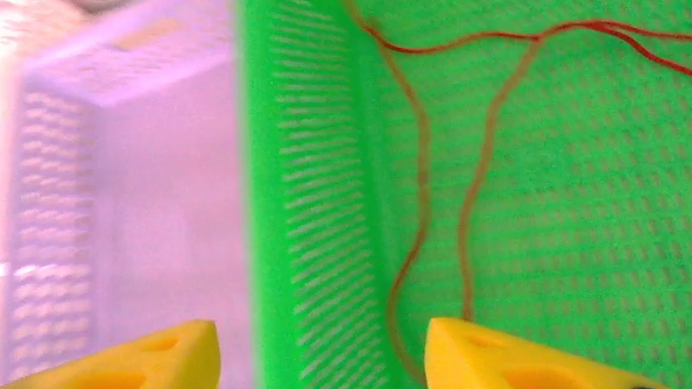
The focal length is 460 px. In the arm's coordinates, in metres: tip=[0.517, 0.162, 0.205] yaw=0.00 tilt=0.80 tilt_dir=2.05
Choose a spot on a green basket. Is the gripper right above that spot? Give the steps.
Green basket: pixel (581, 233)
Going straight down, the gripper lands at: (466, 300)
Gap right in the picture ≈ 0.062 m
Gap up in the picture ≈ 0.034 m
Picture right, in the arm's axes = (cos(yaw), sin(yaw)) = (cos(0.00), sin(0.00)) = (1.000, 0.000)
Picture up, in the arm's axes = (-sin(yaw), cos(yaw)) = (0.000, 1.000)
Move = gap right * picture right + gap up * picture up = 0.062 * (1.000, 0.000) + 0.034 * (0.000, 1.000) = (0.062, 0.034) m
Goal = tip + move = (0.517, 0.162) + (0.062, 0.034) = (0.579, 0.196) m
Length of the move = sqrt(0.062^2 + 0.034^2) = 0.071 m
Lined up (within 0.02 m)? 0.071 >= 0.02, so no
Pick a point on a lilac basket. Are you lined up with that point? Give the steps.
Lilac basket: pixel (126, 249)
Going straight down, the gripper lands at: (466, 300)
Gap right in the picture ≈ -0.284 m
Gap up in the picture ≈ 0.041 m
Picture right, in the arm's axes = (cos(yaw), sin(yaw)) = (cos(0.00), sin(0.00)) = (1.000, 0.000)
Picture up, in the arm's axes = (-sin(yaw), cos(yaw)) = (0.000, 1.000)
Move = gap right * picture right + gap up * picture up = -0.284 * (1.000, 0.000) + 0.041 * (0.000, 1.000) = (-0.284, 0.041) m
Goal = tip + move = (0.517, 0.162) + (-0.284, 0.041) = (0.233, 0.203) m
Length of the move = sqrt((-0.284)^2 + 0.041^2) = 0.287 m
Lined up (within 0.02 m)? 0.287 >= 0.02, so no
